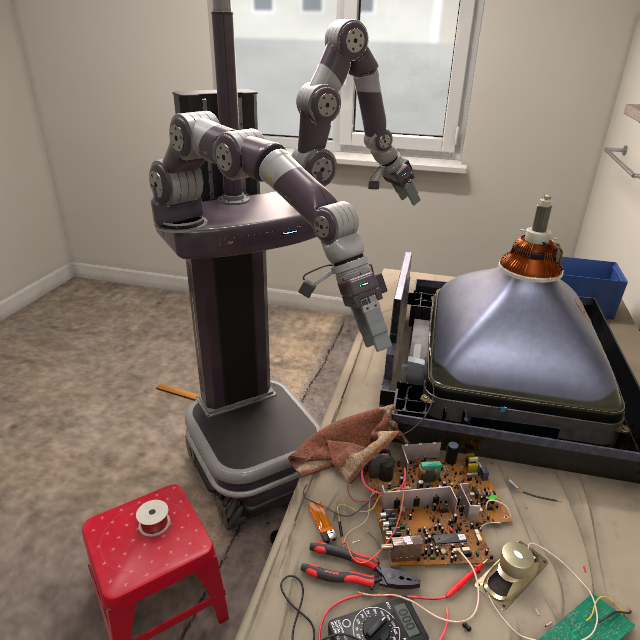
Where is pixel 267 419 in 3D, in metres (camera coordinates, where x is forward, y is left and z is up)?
(1.818, 0.181, -0.344)

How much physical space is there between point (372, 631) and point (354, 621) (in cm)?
3.2

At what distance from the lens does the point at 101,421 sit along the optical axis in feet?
7.10

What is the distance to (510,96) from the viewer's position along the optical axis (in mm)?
2299

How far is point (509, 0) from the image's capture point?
2.14m

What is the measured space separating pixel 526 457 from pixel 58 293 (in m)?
2.97

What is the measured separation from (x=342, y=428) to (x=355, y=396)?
0.569 feet

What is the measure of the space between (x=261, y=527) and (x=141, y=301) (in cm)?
181.2

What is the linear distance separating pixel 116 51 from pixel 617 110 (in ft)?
7.72

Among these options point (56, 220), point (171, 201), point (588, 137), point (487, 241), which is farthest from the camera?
point (56, 220)

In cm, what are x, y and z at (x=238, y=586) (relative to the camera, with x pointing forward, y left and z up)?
(153.8, 23.8, -77.9)

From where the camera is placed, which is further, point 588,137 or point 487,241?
point 487,241

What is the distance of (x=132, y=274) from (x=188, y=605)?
7.323 ft

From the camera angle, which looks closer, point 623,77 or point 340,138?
point 623,77

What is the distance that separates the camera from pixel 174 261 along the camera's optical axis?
3157 mm

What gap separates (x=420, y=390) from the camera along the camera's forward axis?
3.703 feet

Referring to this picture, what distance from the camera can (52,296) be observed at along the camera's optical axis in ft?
10.31

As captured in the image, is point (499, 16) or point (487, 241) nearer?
point (499, 16)

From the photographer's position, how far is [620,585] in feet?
2.62

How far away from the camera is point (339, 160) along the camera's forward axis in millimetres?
2561

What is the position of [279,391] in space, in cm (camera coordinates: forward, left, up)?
(195.9, 15.1, -26.6)

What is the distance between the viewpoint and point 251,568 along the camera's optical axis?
5.217ft

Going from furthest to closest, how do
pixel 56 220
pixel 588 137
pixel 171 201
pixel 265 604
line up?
pixel 56 220 → pixel 588 137 → pixel 171 201 → pixel 265 604
